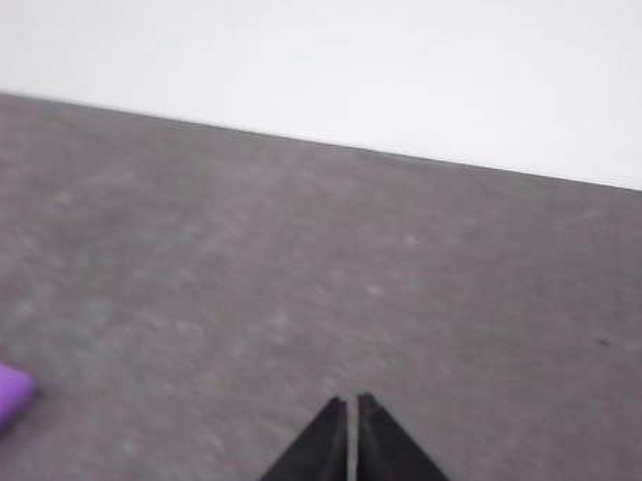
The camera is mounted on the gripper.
Point [53, 304] — depth? No need to be exact. Spell it out. Fifty-one centimetres
Point [618, 131] — depth? No need to be exact. Spell it out. Seventy centimetres
Point [47, 267] — depth? No need to be exact. Spell it out. Fifty-five centimetres
Point [382, 258] — depth? No need to be exact. Spell it out. Fifty-eight centimetres
Point [149, 253] — depth? No need to be exact. Spell it out. Fifty-eight centimetres
Point [448, 190] — depth? No need to be exact. Spell it out. Seventy centimetres
Point [541, 440] — depth? No need to be exact. Spell it out. Forty-one centimetres
If I drew a straight line from point [541, 440] to point [618, 131], how long would it be? No need to be exact. Spell it out. Forty-two centimetres
